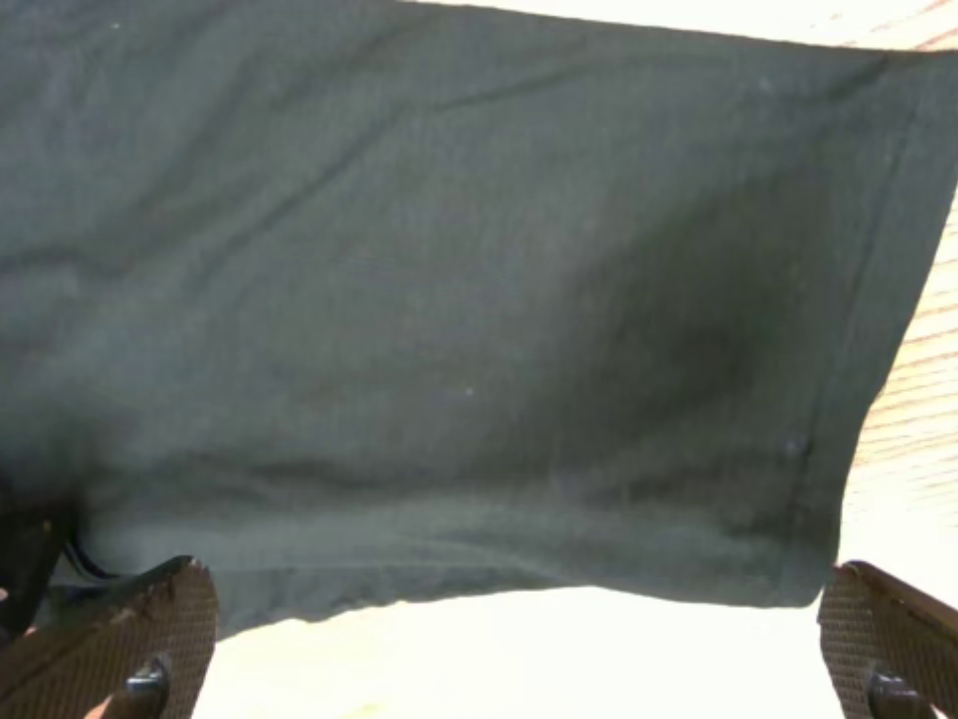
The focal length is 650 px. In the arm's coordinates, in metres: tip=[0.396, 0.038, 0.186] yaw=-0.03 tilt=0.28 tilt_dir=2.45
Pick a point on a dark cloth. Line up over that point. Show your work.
Dark cloth: at (396, 290)
Going straight down, the gripper lands at: (618, 326)
Offset right in the image ≈ -0.103 m
Offset up in the image ≈ 0.011 m
Image right, in the arm's axes = (cos(yaw), sin(yaw)) = (cos(-0.03), sin(-0.03)) = (1.000, -0.030)
Image up, in the arm's axes = (-sin(yaw), cos(yaw)) = (0.030, 1.000)
Move = offset right × image right + offset up × image up = -0.103 × (1.000, -0.030) + 0.011 × (0.030, 1.000) = (-0.103, 0.014) m
Goal = tip + move = (0.396, 0.038) + (-0.103, 0.014) = (0.293, 0.052) m
Length of the move = √((-0.103)² + 0.014²) = 0.104 m
Already lined up (within 0.02 m)? 0.104 ≥ 0.02, so no
